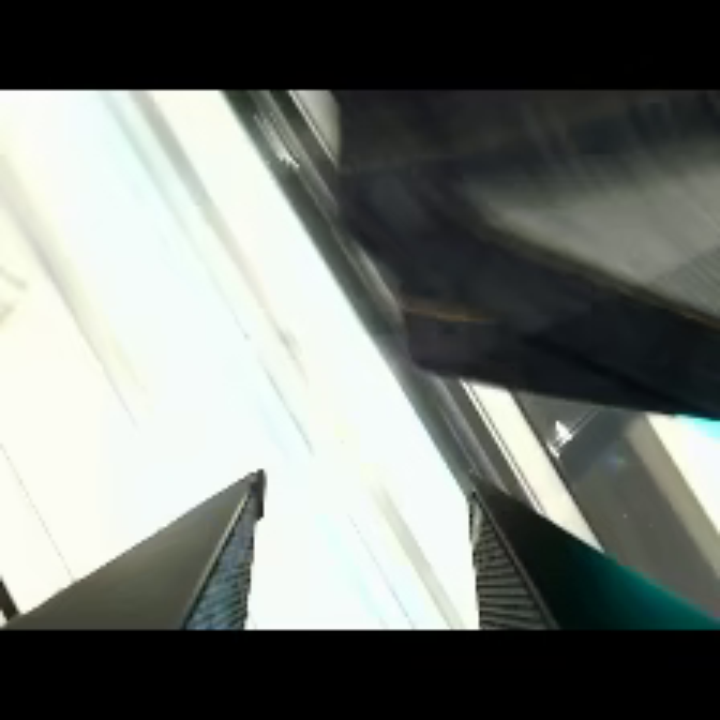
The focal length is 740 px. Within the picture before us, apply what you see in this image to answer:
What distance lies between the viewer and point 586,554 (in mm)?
128

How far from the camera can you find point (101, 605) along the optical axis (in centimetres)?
10.9

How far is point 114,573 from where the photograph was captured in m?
0.12

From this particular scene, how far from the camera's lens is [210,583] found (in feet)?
0.43

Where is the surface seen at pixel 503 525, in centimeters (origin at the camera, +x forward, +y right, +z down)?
(14.6, 3.8, 2.5)

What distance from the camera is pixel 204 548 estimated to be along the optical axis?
0.13 m

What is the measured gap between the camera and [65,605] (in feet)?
0.36

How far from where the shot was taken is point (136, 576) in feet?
0.39

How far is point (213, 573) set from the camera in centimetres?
13.3

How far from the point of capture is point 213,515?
0.15 meters

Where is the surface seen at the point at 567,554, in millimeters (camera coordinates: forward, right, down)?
(128, 44, 27)
